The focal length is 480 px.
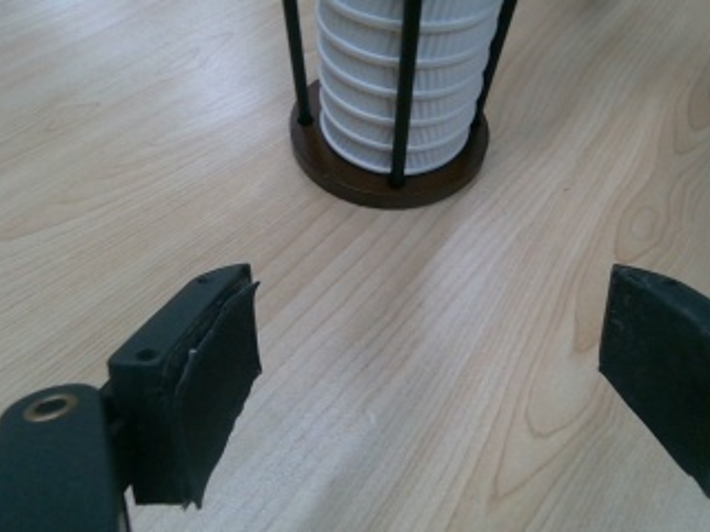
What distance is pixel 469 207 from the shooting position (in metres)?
0.242

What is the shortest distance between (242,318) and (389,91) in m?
0.137

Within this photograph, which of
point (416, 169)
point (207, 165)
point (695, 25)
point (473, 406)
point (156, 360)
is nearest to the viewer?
point (156, 360)

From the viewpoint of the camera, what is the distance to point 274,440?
17.7cm

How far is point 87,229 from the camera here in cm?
23.0

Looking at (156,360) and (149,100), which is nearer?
(156,360)

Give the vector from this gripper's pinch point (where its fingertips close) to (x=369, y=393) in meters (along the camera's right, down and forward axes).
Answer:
(-0.009, 0.042, 0.075)

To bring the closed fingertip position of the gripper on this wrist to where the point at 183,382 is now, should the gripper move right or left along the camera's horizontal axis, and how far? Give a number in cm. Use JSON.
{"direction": "left", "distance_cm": 4.0}

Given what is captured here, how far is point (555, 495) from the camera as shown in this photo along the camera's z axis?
167mm

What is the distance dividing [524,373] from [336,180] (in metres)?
0.124

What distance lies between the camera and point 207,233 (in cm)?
22.9

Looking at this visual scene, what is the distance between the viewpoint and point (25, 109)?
0.902ft

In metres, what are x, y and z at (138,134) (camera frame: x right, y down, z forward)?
(-0.117, -0.072, 0.266)

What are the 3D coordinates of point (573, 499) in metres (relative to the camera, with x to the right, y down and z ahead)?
(0.078, 0.083, 0.166)

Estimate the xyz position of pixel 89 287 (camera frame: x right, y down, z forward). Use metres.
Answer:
(-0.114, 0.009, 0.212)

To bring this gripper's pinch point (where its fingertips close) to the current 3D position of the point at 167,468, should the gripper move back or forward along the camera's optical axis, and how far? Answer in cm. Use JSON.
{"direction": "back", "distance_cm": 4.3}

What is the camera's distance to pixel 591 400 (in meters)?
0.186

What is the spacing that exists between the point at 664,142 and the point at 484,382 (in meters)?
0.194

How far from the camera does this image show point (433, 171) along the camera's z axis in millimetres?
240

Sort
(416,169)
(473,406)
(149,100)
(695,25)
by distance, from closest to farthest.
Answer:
(473,406) → (416,169) → (149,100) → (695,25)

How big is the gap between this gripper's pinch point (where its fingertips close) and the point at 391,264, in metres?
0.108

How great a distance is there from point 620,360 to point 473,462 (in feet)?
0.319

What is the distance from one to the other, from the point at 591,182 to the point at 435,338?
0.131 metres

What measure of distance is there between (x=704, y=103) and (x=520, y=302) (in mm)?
209

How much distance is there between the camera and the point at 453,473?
0.171 metres

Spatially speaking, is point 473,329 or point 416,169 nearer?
point 473,329

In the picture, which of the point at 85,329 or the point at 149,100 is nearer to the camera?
the point at 85,329
